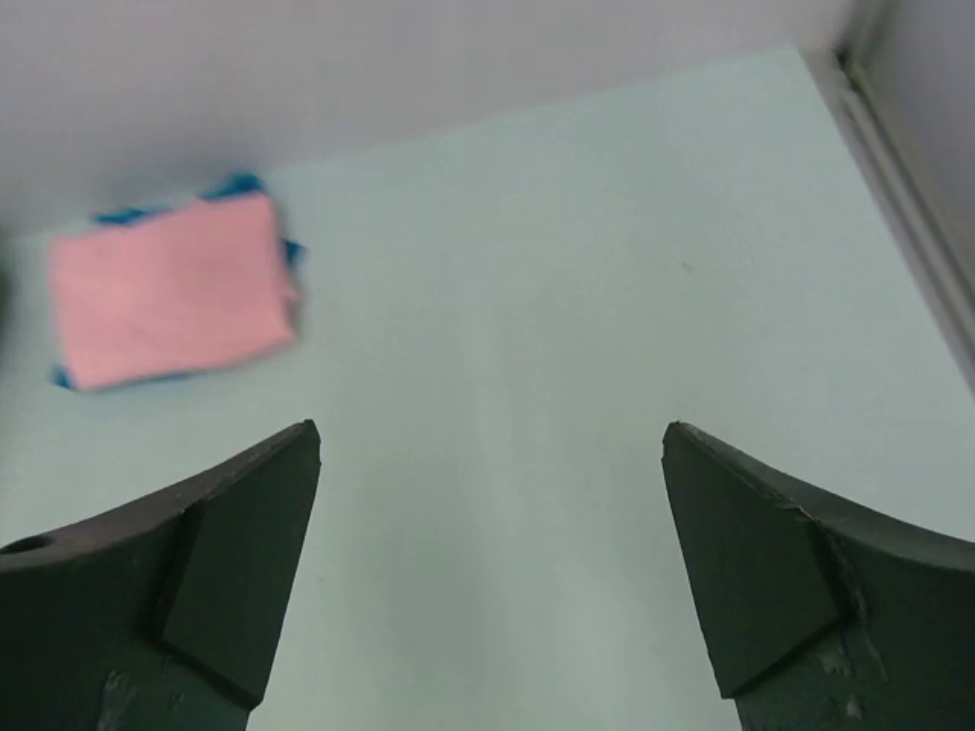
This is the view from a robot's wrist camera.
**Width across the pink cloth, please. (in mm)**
220

